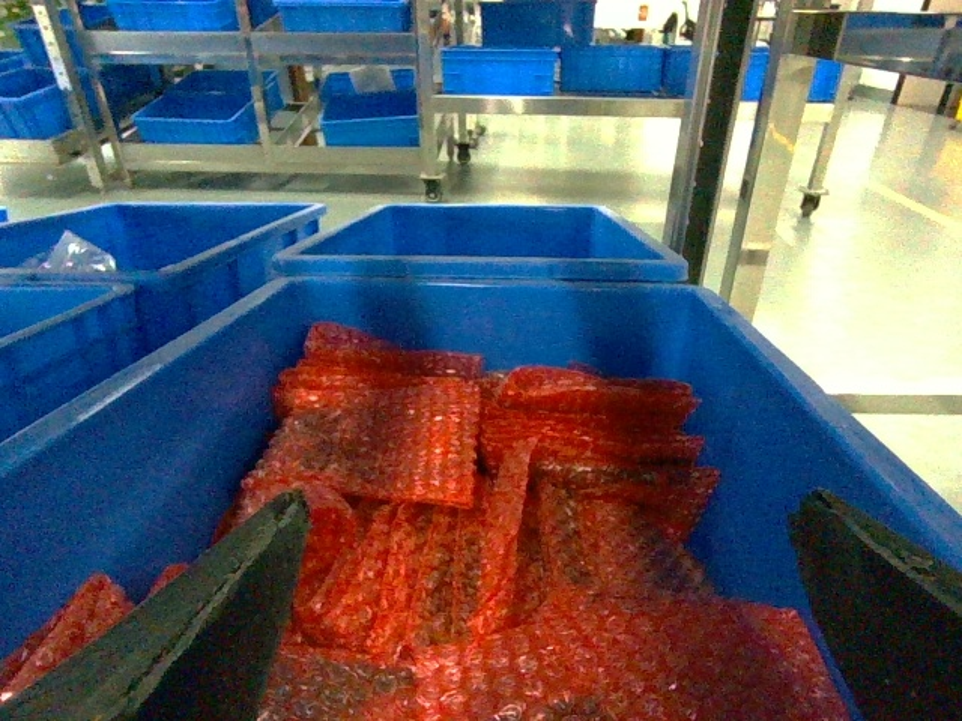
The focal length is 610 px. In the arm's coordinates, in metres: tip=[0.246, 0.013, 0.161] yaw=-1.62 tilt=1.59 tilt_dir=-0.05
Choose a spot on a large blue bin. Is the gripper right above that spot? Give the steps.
Large blue bin: pixel (122, 481)
Spot straight below the gripper: below the picture
Gap right in the picture ≈ -0.184 m
Gap up in the picture ≈ 0.143 m
Picture right, in the arm's axes = (cos(yaw), sin(yaw)) = (cos(-1.62), sin(-1.62)) = (-0.049, -0.999)
Picture up, in the arm's axes = (-sin(yaw), cos(yaw)) = (0.999, -0.049)
Move = gap right * picture right + gap up * picture up = -0.184 * (-0.049, -0.999) + 0.143 * (0.999, -0.049) = (0.152, 0.177) m
Target = tip + move = (0.246, 0.013) + (0.152, 0.177) = (0.398, 0.190) m
Length of the move = sqrt(0.152^2 + 0.177^2) = 0.233 m
Lined up (within 0.02 m)? 0.233 >= 0.02, so no
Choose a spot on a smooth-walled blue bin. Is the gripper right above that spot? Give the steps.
Smooth-walled blue bin: pixel (68, 337)
Spot straight below the gripper: below the picture
Gap right in the picture ≈ -0.303 m
Gap up in the picture ≈ 0.291 m
Picture right, in the arm's axes = (cos(yaw), sin(yaw)) = (cos(-1.62), sin(-1.62)) = (-0.049, -0.999)
Picture up, in the arm's axes = (-sin(yaw), cos(yaw)) = (0.999, -0.049)
Move = gap right * picture right + gap up * picture up = -0.303 * (-0.049, -0.999) + 0.291 * (0.999, -0.049) = (0.306, 0.288) m
Target = tip + move = (0.246, 0.013) + (0.306, 0.288) = (0.552, 0.301) m
Length of the move = sqrt(0.306^2 + 0.288^2) = 0.420 m
Lined up (within 0.02 m)? 0.420 >= 0.02, so no
